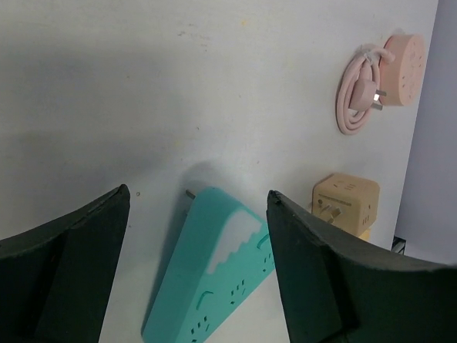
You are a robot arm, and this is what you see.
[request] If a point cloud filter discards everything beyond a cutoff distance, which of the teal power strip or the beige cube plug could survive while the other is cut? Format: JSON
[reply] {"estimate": "the teal power strip"}
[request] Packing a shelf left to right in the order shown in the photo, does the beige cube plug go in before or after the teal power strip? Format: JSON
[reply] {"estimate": "after"}
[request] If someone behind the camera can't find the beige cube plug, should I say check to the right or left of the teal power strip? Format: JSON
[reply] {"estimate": "right"}
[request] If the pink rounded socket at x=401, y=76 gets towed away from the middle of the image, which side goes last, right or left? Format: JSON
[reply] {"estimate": "left"}
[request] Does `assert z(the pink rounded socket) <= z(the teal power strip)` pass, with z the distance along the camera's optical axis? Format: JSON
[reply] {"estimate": "no"}
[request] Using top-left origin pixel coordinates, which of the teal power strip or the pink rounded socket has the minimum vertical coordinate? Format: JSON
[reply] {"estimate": "the pink rounded socket"}
